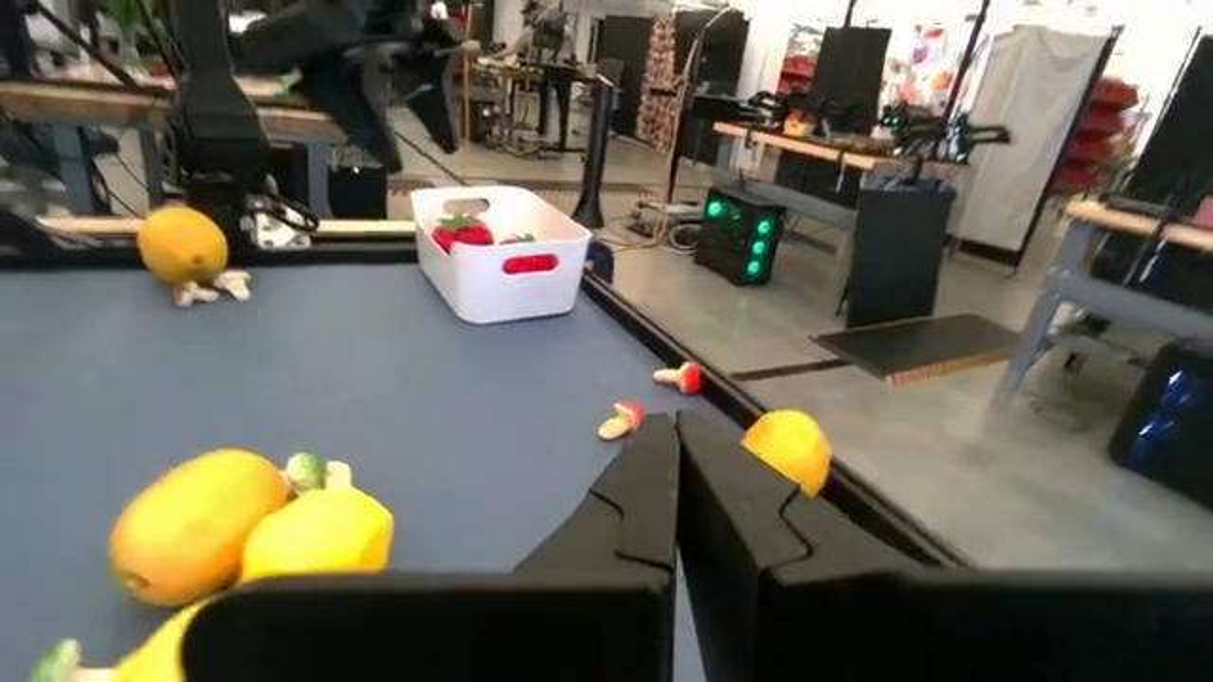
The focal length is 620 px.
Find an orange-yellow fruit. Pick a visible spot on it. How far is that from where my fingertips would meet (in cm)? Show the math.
Where the fingertips would meet: pixel (664, 444), depth ≈ 10.9 cm
Orange-yellow fruit: pixel (182, 529), depth ≈ 25.5 cm
Ahead = object depth − fingertip depth = 25.5 − 10.9 = 14.6 cm
Right of the fingertips ≈ -18.6 cm
Down from the fingertips ≈ 6.1 cm
Straight-line distance = √(ahead² + right² + down²) = √(14.6² + (-18.6)² + 6.1²) = 24.4 cm
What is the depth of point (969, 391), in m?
2.769
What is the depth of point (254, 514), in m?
0.278
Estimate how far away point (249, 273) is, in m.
0.620
